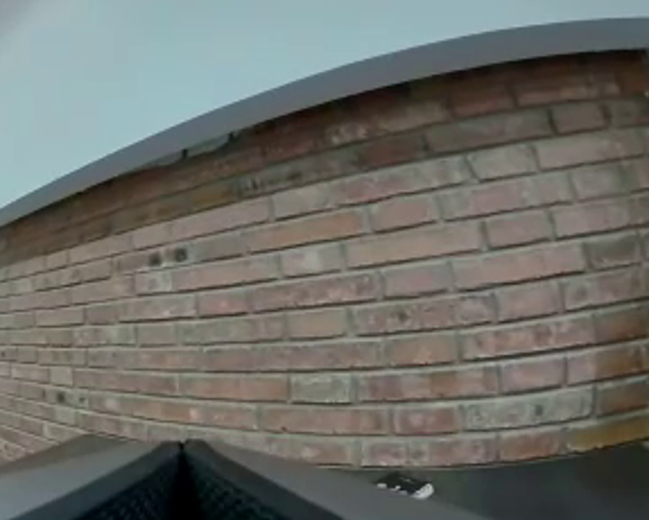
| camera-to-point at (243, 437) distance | 0.62 m |
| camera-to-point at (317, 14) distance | 0.55 m |
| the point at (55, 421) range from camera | 0.71 m |
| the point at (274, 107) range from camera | 0.61 m |
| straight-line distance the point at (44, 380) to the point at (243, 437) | 0.67 m |
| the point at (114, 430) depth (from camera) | 0.67 m |
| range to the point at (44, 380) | 0.74 m |
